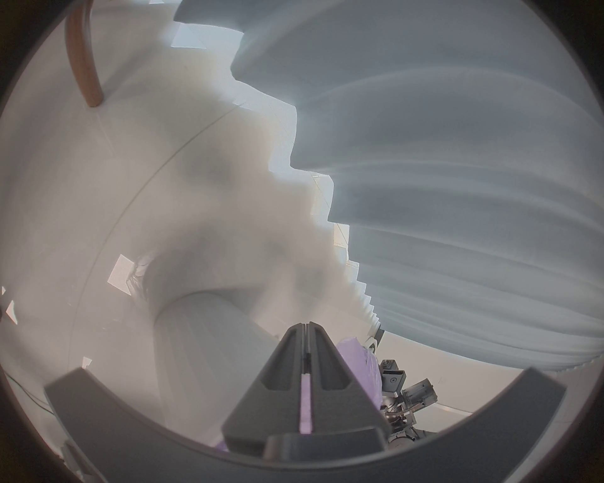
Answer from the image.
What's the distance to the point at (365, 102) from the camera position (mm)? 212
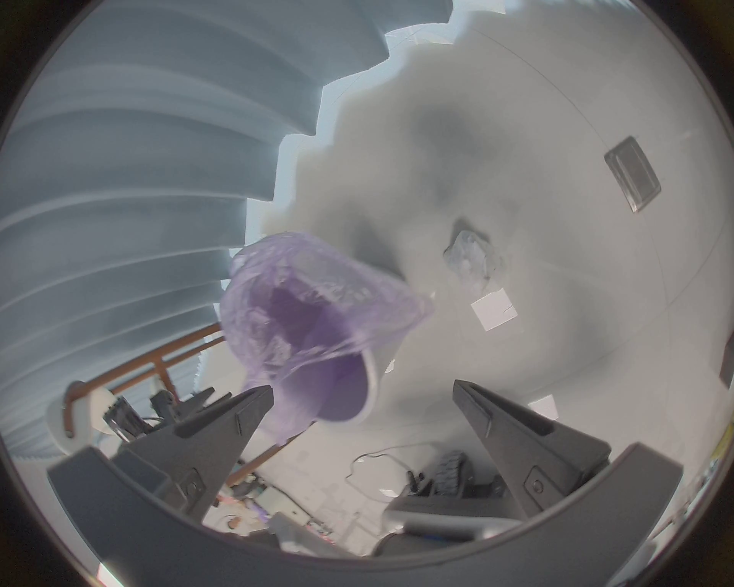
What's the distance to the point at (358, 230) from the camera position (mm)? 414
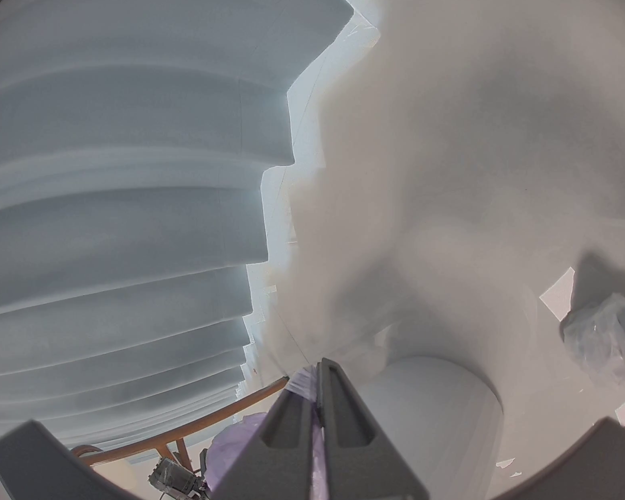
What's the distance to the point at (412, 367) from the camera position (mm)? 201
